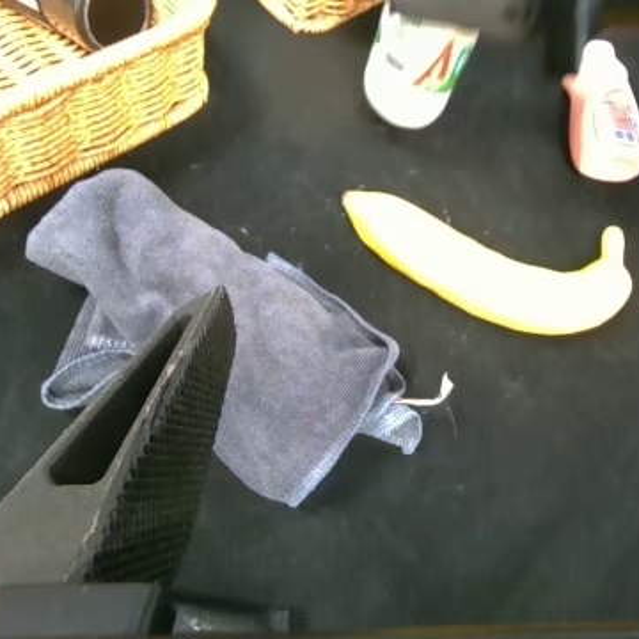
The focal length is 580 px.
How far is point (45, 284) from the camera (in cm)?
27.2
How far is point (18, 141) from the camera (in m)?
0.251
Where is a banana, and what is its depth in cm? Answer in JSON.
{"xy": [538, 300], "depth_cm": 31.7}
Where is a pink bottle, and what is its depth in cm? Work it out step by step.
Position in the image: (606, 135)
Opposite edges: (570, 121), (635, 104)
Apparent size = sqrt((635 - 570)**2 + (121 - 104)**2) = 67 px
Actual size ~ 4.9 cm
Depth = focal length * actual size / apparent size = 580 * 4.9 / 67 = 42.4 cm
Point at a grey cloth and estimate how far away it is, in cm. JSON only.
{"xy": [316, 384], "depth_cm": 23.9}
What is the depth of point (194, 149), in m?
0.327
